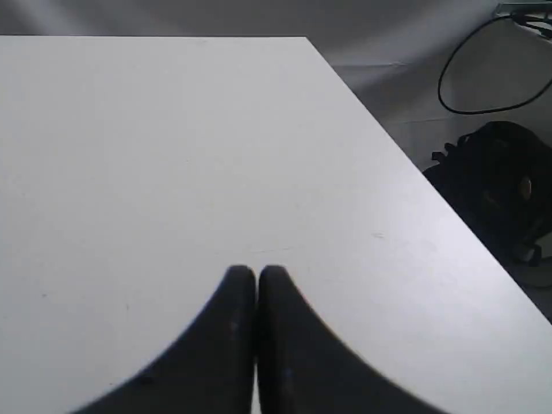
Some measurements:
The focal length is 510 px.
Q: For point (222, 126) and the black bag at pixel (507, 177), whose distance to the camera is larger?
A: the black bag at pixel (507, 177)
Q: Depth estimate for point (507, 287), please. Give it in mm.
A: 398 mm
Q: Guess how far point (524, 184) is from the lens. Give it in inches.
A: 54.9 in
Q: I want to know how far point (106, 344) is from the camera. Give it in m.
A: 0.294 m
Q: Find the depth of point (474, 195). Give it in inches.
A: 57.8 in
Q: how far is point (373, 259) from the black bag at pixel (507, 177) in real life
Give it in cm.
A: 117.2 cm
